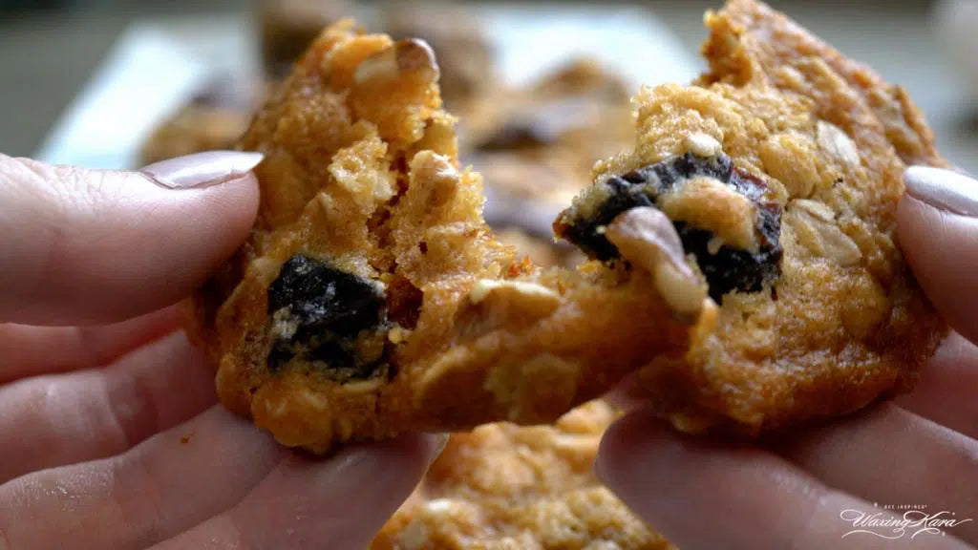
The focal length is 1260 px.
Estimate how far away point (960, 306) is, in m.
0.158
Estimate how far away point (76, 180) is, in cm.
16.7
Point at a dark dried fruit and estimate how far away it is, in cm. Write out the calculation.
Location: (693, 239)
Edge pixels: (566, 211), (777, 241)
Size in pixels = √((777 − 566)² + (241 − 211)²) = 213 px
True size ≈ 2.5 cm
Distance from the camera = focal length × true size ÷ size in pixels = 1260 × 2.5 ÷ 213 = 14.8 cm
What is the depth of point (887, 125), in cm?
17.8
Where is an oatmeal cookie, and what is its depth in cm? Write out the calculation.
Location: (407, 272)
Edge pixels: (243, 147), (614, 382)
Size in pixels = √((614 − 243)² + (382 − 147)²) = 439 px
True size ≈ 5.3 cm
Distance from the camera = focal length × true size ÷ size in pixels = 1260 × 5.3 ÷ 439 = 15.2 cm
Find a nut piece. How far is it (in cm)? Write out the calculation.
Location: (659, 259)
Edge pixels: (625, 212), (698, 315)
Size in pixels = √((698 − 625)² + (315 − 212)²) = 126 px
True size ≈ 1.4 cm
Distance from the camera = focal length × true size ÷ size in pixels = 1260 × 1.4 ÷ 126 = 14.0 cm
